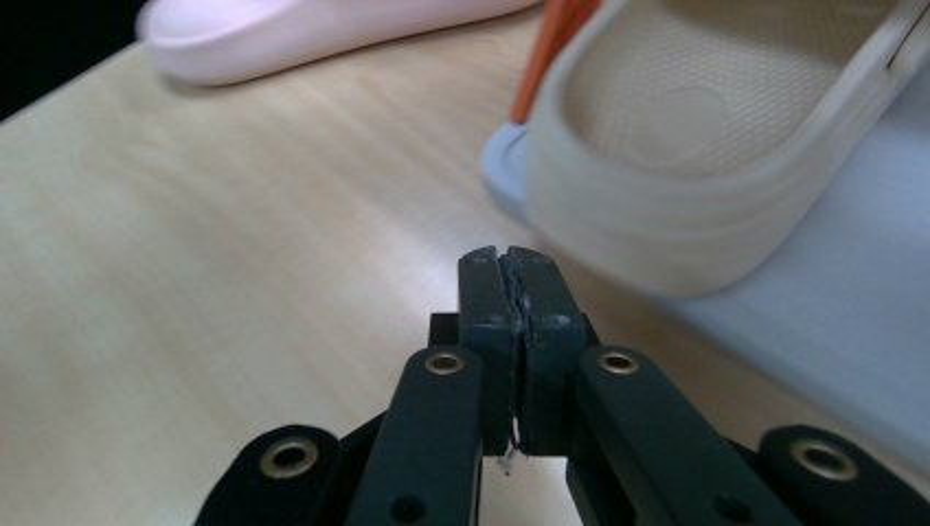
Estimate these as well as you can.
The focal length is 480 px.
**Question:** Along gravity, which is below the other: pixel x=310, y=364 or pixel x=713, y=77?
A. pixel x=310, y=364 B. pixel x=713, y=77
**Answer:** A. pixel x=310, y=364

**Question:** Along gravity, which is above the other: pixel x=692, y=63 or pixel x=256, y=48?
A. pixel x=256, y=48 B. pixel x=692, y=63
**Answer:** B. pixel x=692, y=63

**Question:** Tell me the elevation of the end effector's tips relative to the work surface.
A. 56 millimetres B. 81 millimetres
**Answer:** A. 56 millimetres

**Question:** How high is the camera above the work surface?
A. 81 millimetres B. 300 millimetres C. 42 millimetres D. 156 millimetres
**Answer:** D. 156 millimetres

